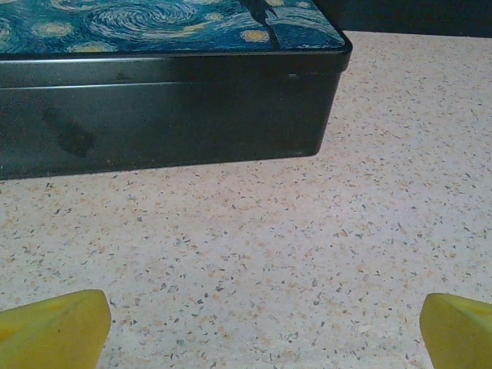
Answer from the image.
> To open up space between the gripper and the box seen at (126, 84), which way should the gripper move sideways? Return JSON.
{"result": "right"}
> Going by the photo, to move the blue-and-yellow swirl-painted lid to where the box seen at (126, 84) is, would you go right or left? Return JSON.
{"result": "right"}
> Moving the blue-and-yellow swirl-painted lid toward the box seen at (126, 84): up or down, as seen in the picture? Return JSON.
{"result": "down"}
